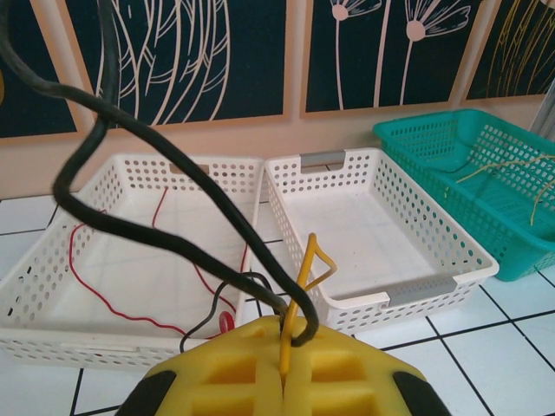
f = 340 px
Query: Pixel (x=151, y=51) and pixel (x=374, y=68): which of them is farther from the lens?
Result: Pixel (x=374, y=68).
Query: I need the depth offset of pixel (x=176, y=328) relative to pixel (x=72, y=354), please.
Result: Roughly 6.1 cm.
Query: Could you tell me how far apart pixel (x=176, y=328) and pixel (x=477, y=192) really are?
Result: Roughly 56.8 cm.
Query: What is the direct line distance between pixel (x=198, y=126) and pixel (x=374, y=68)?
Result: Roughly 33.3 cm.
Query: Pixel (x=374, y=31) is less than 40 cm from camera, true? (yes/no)
Result: No.
Query: what depth is pixel (x=198, y=126) at
Result: Roughly 60.1 cm.
